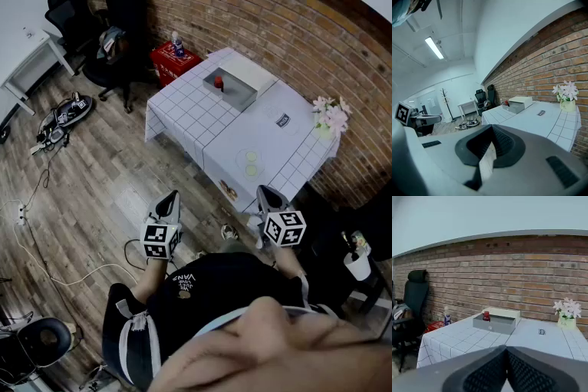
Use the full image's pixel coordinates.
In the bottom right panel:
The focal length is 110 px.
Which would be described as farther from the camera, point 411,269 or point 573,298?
point 411,269

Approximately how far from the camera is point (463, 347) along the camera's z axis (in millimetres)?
463

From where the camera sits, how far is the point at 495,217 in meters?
0.811

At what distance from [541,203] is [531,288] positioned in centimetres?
65.7

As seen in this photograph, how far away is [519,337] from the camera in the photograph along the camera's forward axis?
1.890ft

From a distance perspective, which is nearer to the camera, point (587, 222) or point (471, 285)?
point (587, 222)

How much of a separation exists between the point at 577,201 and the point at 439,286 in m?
1.560

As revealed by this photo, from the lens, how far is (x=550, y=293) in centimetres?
79.6

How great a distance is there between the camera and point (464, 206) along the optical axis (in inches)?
37.39

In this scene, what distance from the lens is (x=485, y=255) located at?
3.374 feet

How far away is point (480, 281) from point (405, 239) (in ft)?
5.035

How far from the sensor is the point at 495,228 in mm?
819

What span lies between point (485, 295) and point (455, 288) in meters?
0.376

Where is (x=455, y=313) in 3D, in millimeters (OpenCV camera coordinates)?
(-378, 212, 1234)

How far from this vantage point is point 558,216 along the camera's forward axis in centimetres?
59.7

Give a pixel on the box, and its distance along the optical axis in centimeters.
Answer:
(500, 319), 75.4 centimeters

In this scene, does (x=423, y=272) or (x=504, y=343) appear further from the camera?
(x=423, y=272)

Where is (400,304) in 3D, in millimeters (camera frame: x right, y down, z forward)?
(-1132, 143, 1265)

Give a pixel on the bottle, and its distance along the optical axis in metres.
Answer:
(486, 316), 0.661 metres
